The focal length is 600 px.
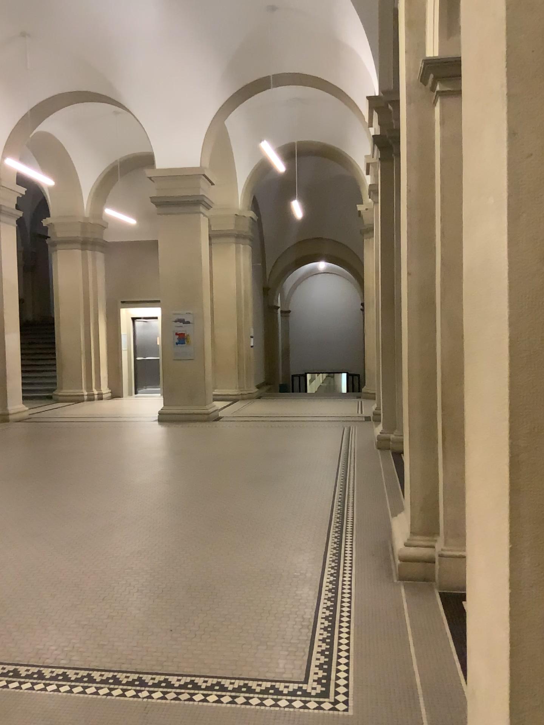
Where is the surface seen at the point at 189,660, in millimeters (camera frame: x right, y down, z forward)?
(-392, 1479, 2912)

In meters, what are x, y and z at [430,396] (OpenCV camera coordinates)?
(1.00, 0.26, 3.77)

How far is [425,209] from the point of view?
148 inches

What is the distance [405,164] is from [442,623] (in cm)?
276

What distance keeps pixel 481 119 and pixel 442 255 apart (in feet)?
7.27

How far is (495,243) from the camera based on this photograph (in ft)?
4.42

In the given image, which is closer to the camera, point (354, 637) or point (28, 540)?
point (354, 637)

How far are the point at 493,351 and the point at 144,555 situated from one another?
3515mm

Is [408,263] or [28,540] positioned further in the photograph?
[28,540]

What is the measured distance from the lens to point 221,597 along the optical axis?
3.58m

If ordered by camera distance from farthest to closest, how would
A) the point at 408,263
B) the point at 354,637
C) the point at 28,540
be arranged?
1. the point at 28,540
2. the point at 408,263
3. the point at 354,637

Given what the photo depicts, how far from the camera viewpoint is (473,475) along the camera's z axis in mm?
1448

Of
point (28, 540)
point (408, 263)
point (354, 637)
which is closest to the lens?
point (354, 637)

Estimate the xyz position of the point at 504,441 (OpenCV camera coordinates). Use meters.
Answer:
(0.53, 0.20, 1.35)

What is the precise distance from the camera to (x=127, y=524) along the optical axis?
4918mm

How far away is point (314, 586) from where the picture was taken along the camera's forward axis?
3707 millimetres

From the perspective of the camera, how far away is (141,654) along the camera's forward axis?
2.97 meters

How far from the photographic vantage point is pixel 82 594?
3648 mm

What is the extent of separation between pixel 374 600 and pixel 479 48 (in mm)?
2961

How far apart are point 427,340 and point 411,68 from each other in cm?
176

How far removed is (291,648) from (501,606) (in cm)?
195

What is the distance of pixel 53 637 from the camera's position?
3.15 meters
